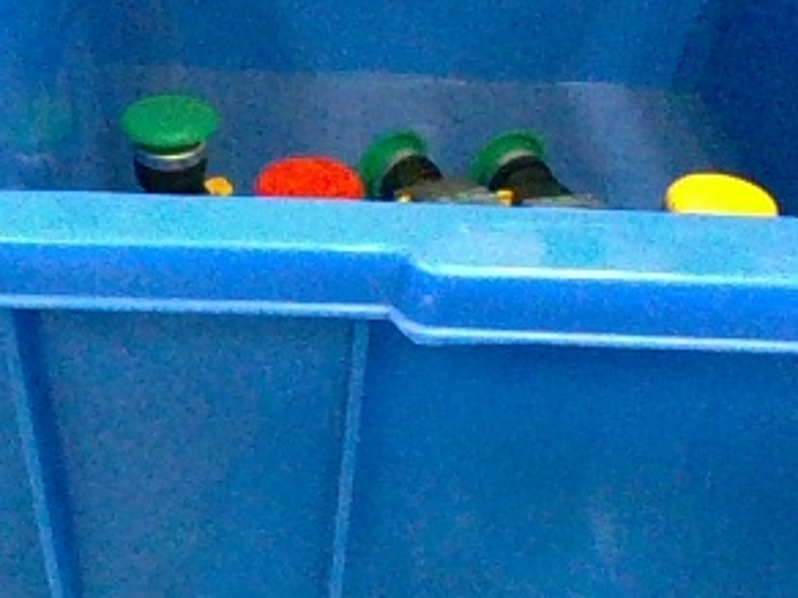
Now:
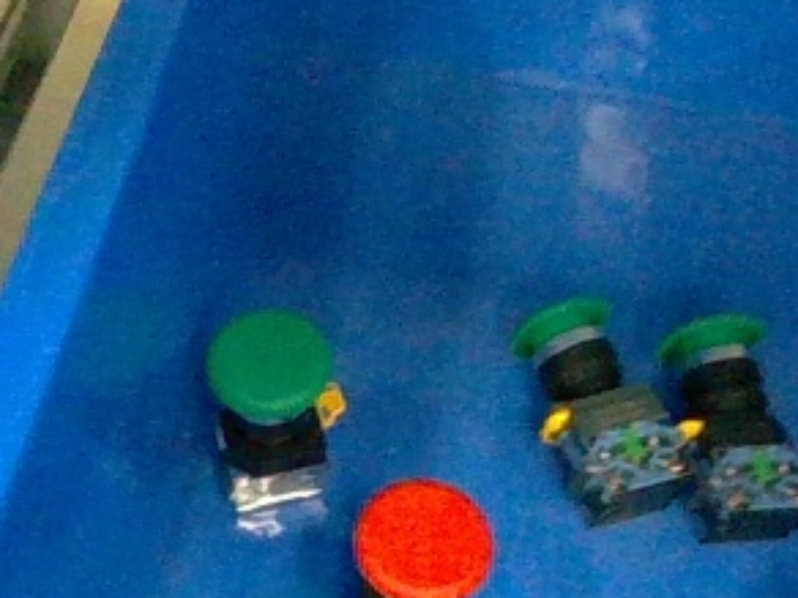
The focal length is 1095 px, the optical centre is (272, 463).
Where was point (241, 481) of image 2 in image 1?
hidden
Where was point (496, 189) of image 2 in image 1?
[325, 126]
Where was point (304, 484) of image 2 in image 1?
hidden
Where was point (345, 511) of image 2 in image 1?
hidden
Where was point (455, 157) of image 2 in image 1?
[290, 113]
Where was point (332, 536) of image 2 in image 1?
hidden
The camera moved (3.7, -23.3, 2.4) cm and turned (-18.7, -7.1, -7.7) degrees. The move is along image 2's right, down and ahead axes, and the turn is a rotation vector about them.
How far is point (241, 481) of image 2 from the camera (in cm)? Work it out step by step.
Match in image 1: hidden, so can't triangulate
Estimated depth ≈ 36.8 cm
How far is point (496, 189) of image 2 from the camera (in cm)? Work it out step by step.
Match in image 1: (325, 126)
Lens distortion: small
Corrected for the turn = (325, 126) rotated by (18.7, 7.1, 7.7) degrees = (567, -314)
Parallax in y = -314 - 189 = -503 px
Pixels from centre = -314 - 463 = -777 px
Depth = (focal length * move down - pixels from centre * move ahead) / parallax = (1095 * (-23.3) - (-777) * 2.4) / (-503) = (-25513.5 - (-1864.8)) / (-503) = -23648.7 / (-503) = 47.0 cm
